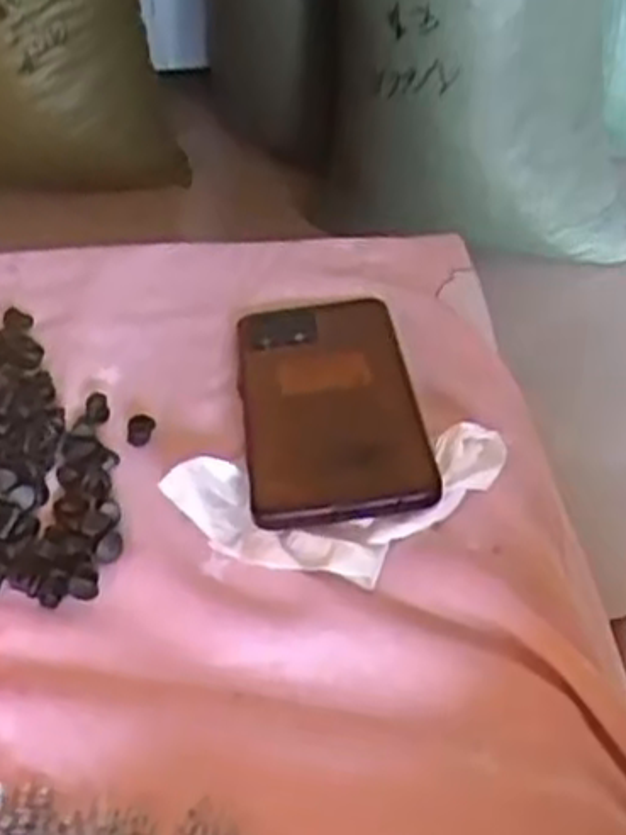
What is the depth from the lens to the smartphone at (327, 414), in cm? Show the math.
Edges: (315, 304), (347, 521)
Actual span across the line of sight ≈ 9.6 cm
Apparent span = √((347 - 315)² + (521 - 304)²) = 219 px
Focal length ≈ 1120 px
Depth = focal length · actual span / apparent span = 1120 · 9.6 / 219 = 49.1 cm
